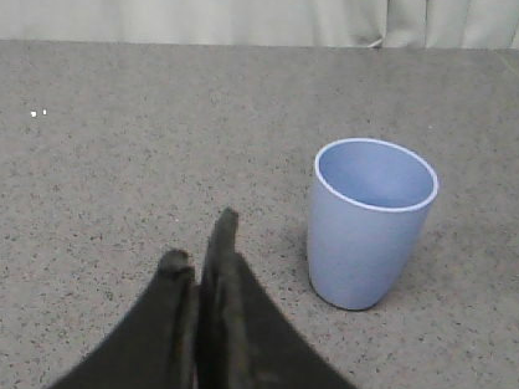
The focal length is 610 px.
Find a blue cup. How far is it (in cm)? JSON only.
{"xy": [375, 190], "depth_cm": 43.9}
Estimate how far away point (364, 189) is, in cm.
44.1
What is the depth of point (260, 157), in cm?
58.7
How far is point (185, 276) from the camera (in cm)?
10.5
